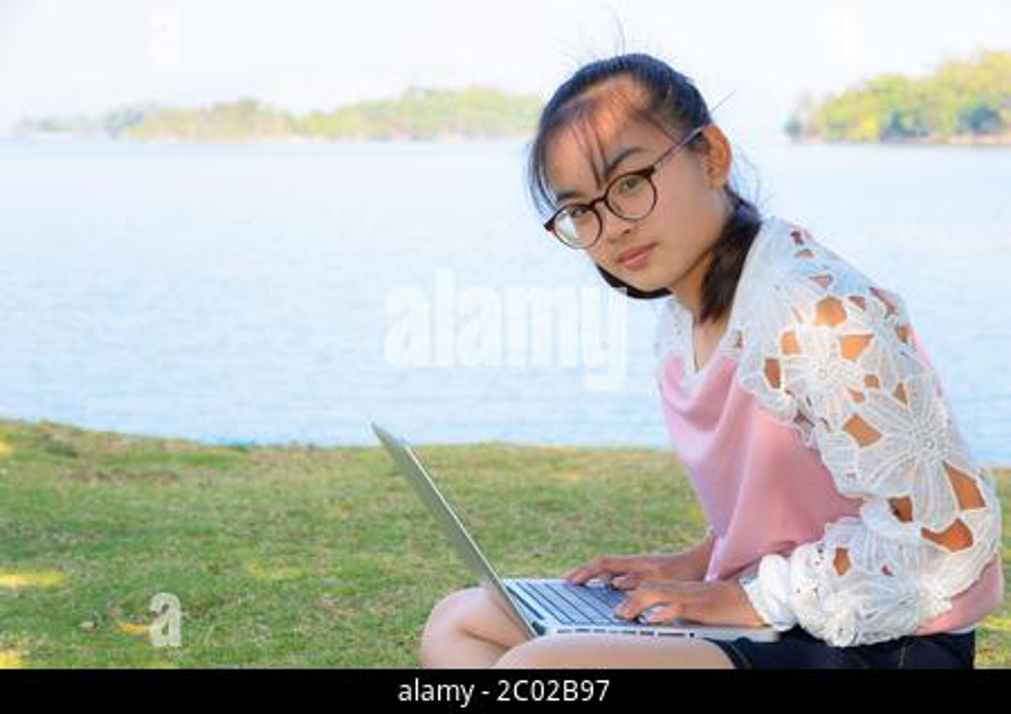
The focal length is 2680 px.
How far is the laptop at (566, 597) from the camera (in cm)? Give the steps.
Endpoints: (372, 429), (773, 639)
Actual size ≈ 34.7 cm
Apparent size = √((773 − 372)² + (639 − 429)²) = 453 px
Depth = focal length × actual size / apparent size = 2680 × 34.7 / 453 = 205.3 cm
